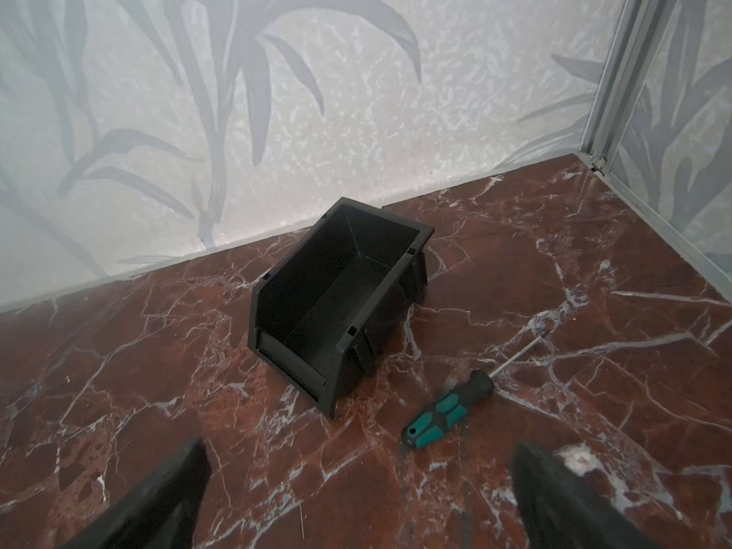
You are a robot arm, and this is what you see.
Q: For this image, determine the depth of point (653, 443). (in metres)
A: 0.229
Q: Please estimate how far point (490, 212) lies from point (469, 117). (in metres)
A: 0.128
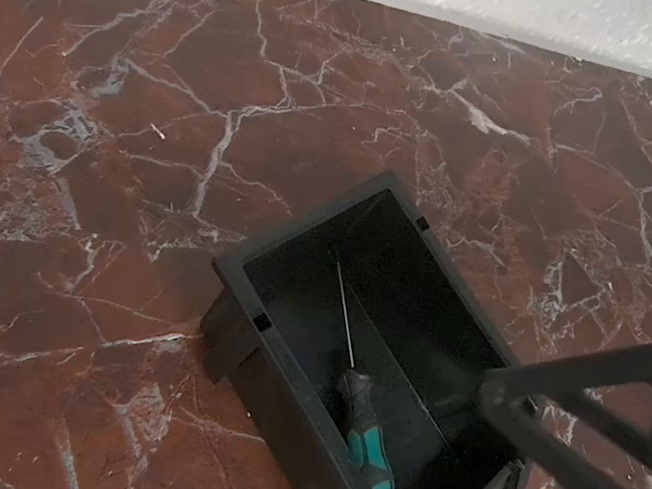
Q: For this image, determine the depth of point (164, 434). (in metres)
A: 0.289
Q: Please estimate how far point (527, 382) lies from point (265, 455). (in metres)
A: 0.155
